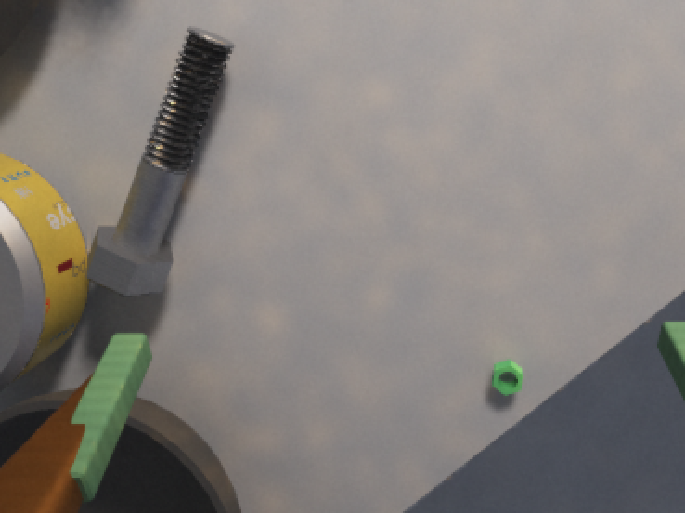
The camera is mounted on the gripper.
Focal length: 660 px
<question>Please find the distance between the bowl @ (130, 473) and the gripper's fingertips.
[A] 0.17 metres [B] 0.08 metres</question>
<answer>A</answer>
<question>How far do the fingertips need to slide left or right to match up with the bolt @ (160, 173)?
[A] 0.08 metres right [B] 0.08 metres left</question>
<answer>B</answer>
<question>Give me the range from the camera to the nut @ (504, 385).
[A] 0.23 metres [B] 0.12 metres</question>
<answer>A</answer>
<question>my fingertips and the surface at (257, 370), less than 0.3 metres apart?
[A] Yes [B] No</question>
<answer>A</answer>
<question>Is the nut @ (504, 385) positioned to the left or right of the gripper in this frame?
[A] left [B] right</question>
<answer>B</answer>
<question>Please report the distance between the fingertips and the surface at (377, 378).
[A] 0.16 metres [B] 0.11 metres</question>
<answer>B</answer>
<question>What's the tool-frame vertical offset between the gripper's line and the nut @ (504, 385)?
[A] 0.08 metres up [B] 0.08 metres down</question>
<answer>B</answer>
